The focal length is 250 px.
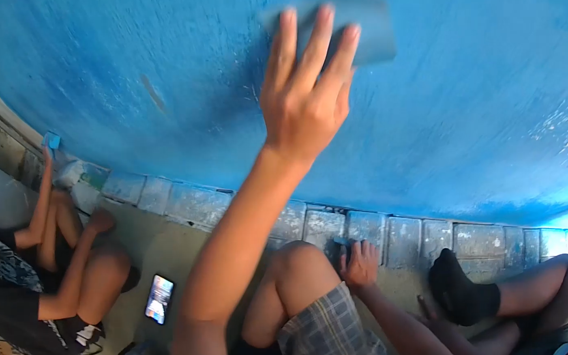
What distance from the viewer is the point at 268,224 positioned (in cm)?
26.6

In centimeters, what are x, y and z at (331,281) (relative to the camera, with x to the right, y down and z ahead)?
(9.2, 20.7, 45.8)

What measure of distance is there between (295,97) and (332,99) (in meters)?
0.031

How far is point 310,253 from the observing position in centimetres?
48.6

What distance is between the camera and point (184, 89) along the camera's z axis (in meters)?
0.322

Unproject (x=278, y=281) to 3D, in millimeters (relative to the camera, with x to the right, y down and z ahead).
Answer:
(-13, 207, 466)

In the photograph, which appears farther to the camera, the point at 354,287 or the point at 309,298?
the point at 354,287

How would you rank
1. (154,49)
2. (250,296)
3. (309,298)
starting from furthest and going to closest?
(250,296) → (309,298) → (154,49)

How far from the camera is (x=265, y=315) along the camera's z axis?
0.456 m

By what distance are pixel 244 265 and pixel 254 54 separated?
0.232m

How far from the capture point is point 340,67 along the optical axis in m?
0.194

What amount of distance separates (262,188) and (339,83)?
129 millimetres

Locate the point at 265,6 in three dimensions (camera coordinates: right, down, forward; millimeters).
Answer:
(-20, -152, 183)

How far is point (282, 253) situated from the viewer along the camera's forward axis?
1.632ft

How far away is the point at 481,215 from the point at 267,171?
2.066 feet

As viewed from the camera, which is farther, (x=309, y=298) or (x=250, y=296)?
(x=250, y=296)

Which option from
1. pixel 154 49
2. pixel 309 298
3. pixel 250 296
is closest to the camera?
pixel 154 49

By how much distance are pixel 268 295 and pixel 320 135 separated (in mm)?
386

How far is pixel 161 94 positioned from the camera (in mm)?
338

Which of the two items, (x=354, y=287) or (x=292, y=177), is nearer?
(x=292, y=177)

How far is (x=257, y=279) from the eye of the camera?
20.00 inches

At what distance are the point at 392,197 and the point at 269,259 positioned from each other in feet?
0.993

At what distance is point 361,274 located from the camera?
1.694ft
